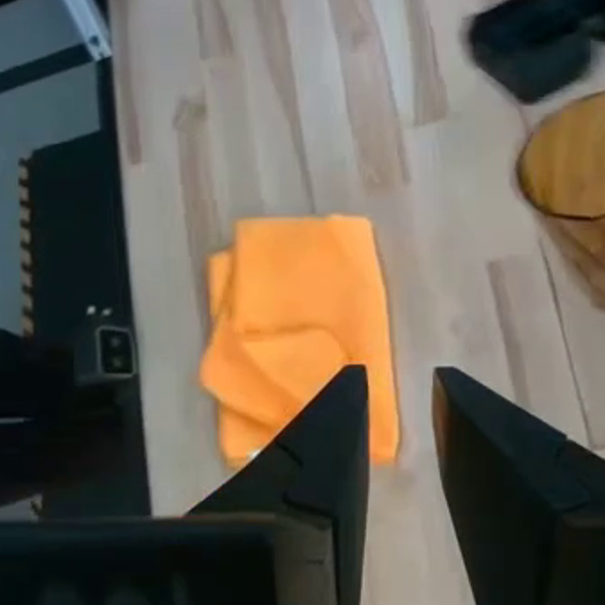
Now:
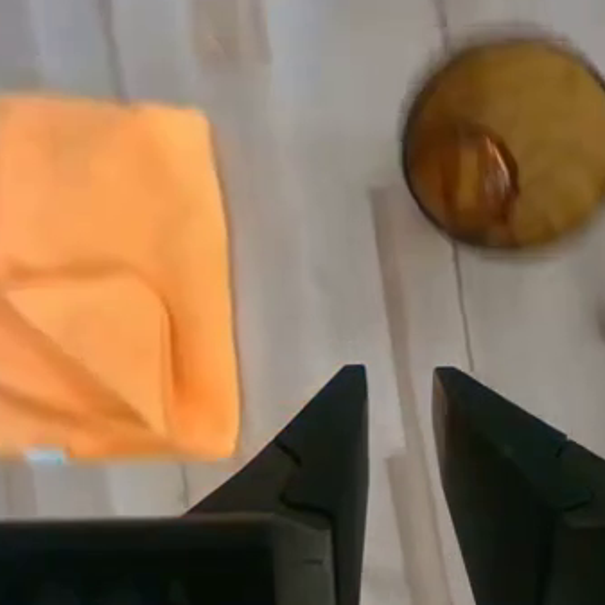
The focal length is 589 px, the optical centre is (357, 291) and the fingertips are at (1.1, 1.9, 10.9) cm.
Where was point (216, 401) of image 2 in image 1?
[382, 419]
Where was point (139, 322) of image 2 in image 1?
[327, 362]
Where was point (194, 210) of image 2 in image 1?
[362, 282]
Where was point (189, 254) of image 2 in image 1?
[360, 313]
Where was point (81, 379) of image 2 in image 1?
[289, 404]
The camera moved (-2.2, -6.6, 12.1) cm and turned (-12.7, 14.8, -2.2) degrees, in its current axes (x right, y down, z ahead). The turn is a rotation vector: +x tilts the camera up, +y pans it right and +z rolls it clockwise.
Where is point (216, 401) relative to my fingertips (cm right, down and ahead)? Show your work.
In image 1: (382, 419)
Lens distortion: small
Without the rotation = (382, 419) rotated by (12.7, -14.8, 2.2) degrees = (226, 285)
Parallax in y = 285 - 401 = -116 px
Pixels from centre = 285 - 291 = -6 px
Depth = (focal length * move down - pixels from centre * move ahead) / parallax = (589 * (-6.6) - (-6) * 12.1) / (-116) = (-3887.4 - (-72.6)) / (-116) = -3814.8 / (-116) = 32.9 cm
Right of the camera = (x - centre x) * depth / focal length = (216 - 357) * 32.9 / 589 = -7.9 cm
Down from the camera = (y - centre y) * depth / focal length = (401 - 291) * 32.9 / 589 = 6.1 cm
Offset = (right, down, depth) - fingertips = (-7.9, 6.1, 32.9) - (1.1, 1.9, 10.9) = (-9.0, 4.2, 22.0) cm
Would the fingertips close on that exact spot? no
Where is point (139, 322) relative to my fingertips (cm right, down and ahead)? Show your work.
In image 1: (327, 362)
Lens distortion: small
Without the rotation = (327, 362) rotated by (12.7, -14.8, 2.2) degrees = (168, 226)
Parallax in y = 226 - 322 = -96 px
Pixels from centre = 226 - 291 = -65 px
Depth = (focal length * move down - pixels from centre * move ahead) / parallax = (589 * (-6.6) - (-65) * 12.1) / (-96) = (-3887.4 - (-786.5)) / (-96) = -3100.9 / (-96) = 32.3 cm
Right of the camera = (x - centre x) * depth / focal length = (139 - 357) * 32.3 / 589 = -12.0 cm
Down from the camera = (y - centre y) * depth / focal length = (322 - 291) * 32.3 / 589 = 1.7 cm
Offset = (right, down, depth) - fingertips = (-12.0, 1.7, 32.3) - (1.1, 1.9, 10.9) = (-13.1, -0.2, 21.4) cm
Would the fingertips close on that exact spot? no
